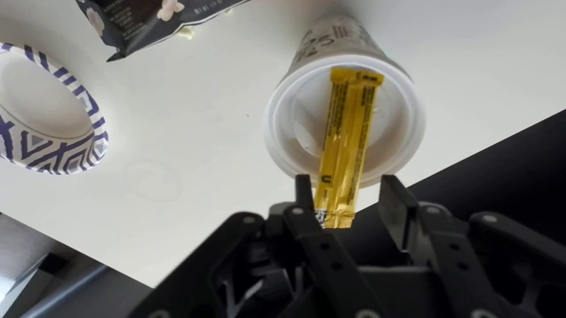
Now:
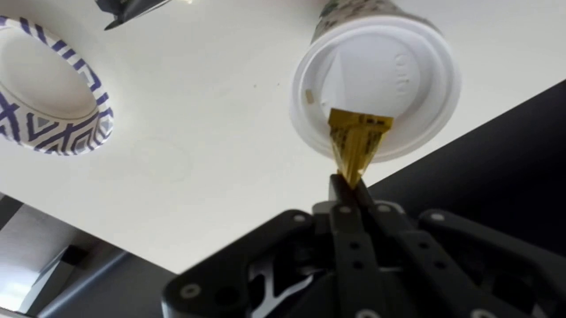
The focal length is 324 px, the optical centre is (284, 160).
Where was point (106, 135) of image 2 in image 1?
[99, 157]
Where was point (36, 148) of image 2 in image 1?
[28, 166]
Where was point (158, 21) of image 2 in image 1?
[158, 54]
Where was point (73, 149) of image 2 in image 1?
[65, 169]
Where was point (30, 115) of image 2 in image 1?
[24, 133]
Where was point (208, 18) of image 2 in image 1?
[206, 55]
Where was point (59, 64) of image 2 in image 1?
[59, 89]
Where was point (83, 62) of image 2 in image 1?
[83, 89]
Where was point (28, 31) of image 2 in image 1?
[32, 58]
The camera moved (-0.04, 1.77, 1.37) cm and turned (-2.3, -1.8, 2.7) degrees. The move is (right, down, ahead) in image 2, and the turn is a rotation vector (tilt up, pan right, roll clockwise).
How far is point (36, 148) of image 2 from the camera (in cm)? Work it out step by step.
Same point in image 1: (28, 166)
Lens distortion: small
Without the rotation = (28, 166) rotated by (2.3, 1.8, -2.7) degrees = (45, 165)
Shift in y = 165 - 148 = 17 px
Pixels from centre = 165 - 160 = 5 px
Depth = (focal length * move down - pixels from centre * move ahead) / shift = (324 * 1.77 - 5 * 1.37) / 17 = (573.48 - 6.85) / 17 = 566.63 / 17 = 33.3 cm
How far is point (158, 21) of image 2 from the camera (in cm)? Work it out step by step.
Same point in image 1: (158, 54)
Lens distortion: small
Without the rotation = (158, 54) rotated by (2.3, 1.8, -2.7) degrees = (163, 47)
Shift in y = 47 - 21 = 26 px
Pixels from centre = 47 - 160 = -113 px
Depth = (focal length * move down - pixels from centre * move ahead) / shift = (324 * 1.77 - (-113) * 1.37) / 26 = (573.48 - (-154.81)) / 26 = 728.29 / 26 = 28.0 cm
